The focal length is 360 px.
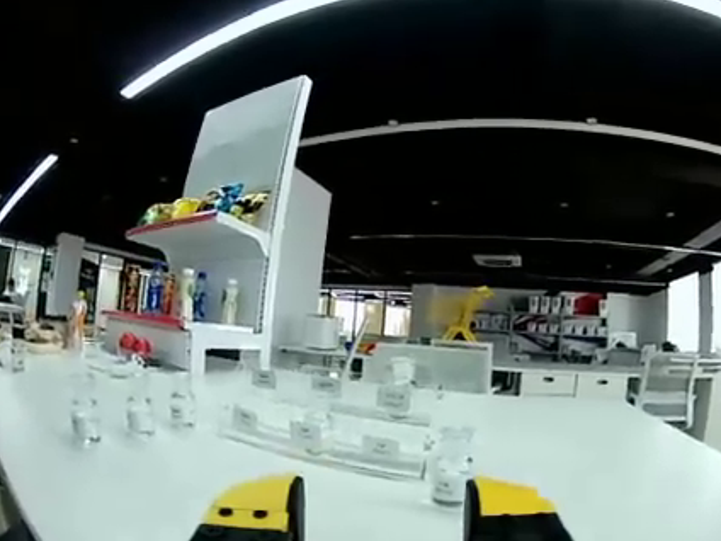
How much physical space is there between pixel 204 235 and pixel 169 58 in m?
1.59

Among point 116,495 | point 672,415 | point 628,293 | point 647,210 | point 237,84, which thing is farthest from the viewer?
point 628,293

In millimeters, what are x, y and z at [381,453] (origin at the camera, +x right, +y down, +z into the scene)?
(25, 237, 423)

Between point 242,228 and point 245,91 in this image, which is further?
point 245,91

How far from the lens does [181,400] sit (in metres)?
0.51

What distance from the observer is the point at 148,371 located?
0.95m

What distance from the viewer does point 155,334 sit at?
1.08 meters

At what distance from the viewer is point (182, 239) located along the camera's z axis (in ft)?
4.44

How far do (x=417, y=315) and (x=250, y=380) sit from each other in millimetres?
5108

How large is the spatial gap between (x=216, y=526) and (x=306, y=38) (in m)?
2.85

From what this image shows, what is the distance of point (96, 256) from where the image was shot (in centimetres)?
673.0

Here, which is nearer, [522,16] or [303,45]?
[522,16]

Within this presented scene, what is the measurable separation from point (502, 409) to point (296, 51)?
2715 mm

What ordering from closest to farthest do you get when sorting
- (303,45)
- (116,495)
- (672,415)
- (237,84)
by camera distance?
(116,495)
(672,415)
(303,45)
(237,84)

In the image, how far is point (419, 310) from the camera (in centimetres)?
555.3

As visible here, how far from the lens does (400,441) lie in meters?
0.43

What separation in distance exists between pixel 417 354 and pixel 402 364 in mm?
842

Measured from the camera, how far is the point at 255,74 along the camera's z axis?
8.518ft

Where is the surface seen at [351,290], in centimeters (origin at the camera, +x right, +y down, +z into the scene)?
(-15.0, 31.3, 578.4)

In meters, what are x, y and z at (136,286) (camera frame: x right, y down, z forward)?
(-0.982, 0.045, 1.354)

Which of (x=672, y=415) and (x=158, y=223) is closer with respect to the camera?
(x=158, y=223)

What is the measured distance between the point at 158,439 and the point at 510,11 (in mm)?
2646

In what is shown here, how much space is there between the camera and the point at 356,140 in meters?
3.50
